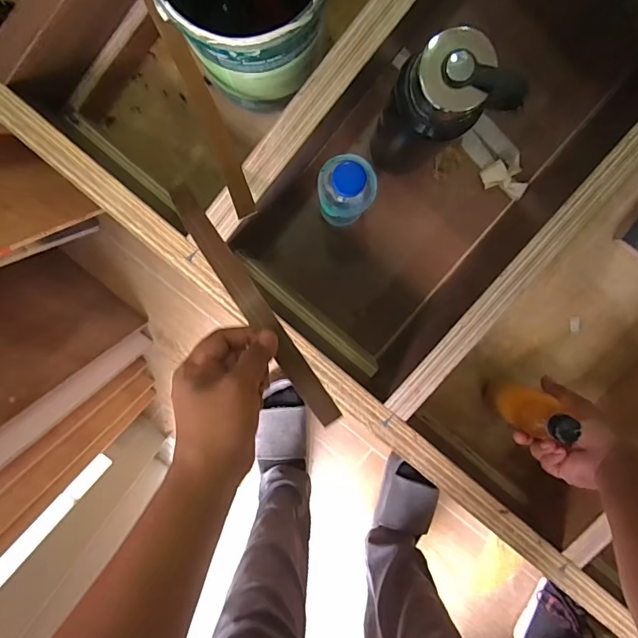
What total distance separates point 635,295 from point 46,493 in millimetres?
867

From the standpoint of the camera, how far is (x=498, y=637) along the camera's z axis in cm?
95.2

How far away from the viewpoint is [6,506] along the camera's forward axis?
524 mm

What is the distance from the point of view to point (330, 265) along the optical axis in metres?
0.647

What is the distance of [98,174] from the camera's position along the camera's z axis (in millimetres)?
485

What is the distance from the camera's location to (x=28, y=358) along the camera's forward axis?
0.596 meters

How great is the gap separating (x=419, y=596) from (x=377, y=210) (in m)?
0.615

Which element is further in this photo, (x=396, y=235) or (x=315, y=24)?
(x=396, y=235)

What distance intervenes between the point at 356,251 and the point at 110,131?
378 mm

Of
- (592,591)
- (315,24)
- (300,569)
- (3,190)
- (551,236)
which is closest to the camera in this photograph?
(315,24)

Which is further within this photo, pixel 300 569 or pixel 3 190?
pixel 300 569

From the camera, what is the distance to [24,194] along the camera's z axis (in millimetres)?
623

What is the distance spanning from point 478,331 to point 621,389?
0.298 metres

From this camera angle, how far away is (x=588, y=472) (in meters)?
0.500

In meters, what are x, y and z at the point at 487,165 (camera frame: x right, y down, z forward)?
(0.234, -0.213, 0.607)

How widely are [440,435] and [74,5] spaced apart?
0.682m

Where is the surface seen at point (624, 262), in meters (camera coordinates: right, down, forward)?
(0.434, -0.081, 0.622)

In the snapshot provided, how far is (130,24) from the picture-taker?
0.540m

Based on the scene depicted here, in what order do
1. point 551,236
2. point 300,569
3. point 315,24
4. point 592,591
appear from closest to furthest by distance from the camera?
point 315,24 → point 551,236 → point 592,591 → point 300,569

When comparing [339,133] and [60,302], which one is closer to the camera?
[339,133]

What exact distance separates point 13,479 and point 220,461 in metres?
0.387

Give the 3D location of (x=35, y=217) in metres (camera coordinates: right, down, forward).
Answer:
(-0.410, -0.147, 0.634)

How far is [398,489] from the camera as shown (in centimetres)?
84.8
